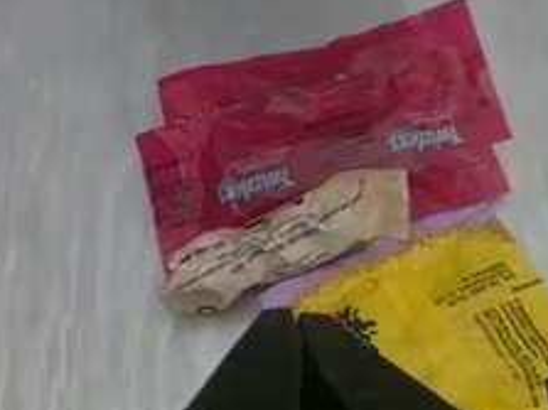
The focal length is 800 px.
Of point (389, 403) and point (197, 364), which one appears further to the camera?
point (197, 364)

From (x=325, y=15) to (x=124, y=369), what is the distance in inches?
5.76

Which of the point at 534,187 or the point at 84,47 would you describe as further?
the point at 84,47

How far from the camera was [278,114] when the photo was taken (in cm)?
26.7

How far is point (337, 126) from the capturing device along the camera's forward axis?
262mm

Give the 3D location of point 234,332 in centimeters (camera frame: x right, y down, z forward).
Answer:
(-1.2, 3.8, 24.0)

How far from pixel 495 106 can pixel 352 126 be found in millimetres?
48

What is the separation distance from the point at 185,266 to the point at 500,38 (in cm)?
13.8

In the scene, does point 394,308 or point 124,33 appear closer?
point 394,308

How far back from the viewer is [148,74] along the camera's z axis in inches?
11.33

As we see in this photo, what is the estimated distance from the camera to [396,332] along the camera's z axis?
0.225 m

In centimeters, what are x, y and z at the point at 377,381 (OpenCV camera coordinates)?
(1.1, 1.8, 8.4)

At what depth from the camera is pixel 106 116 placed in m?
0.280

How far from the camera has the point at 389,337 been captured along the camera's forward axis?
0.735 ft

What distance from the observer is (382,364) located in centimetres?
8.9

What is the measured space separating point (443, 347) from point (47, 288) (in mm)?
123

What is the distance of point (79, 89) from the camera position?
28.7 centimetres

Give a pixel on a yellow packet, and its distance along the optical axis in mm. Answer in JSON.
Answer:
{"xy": [480, 330], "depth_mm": 227}
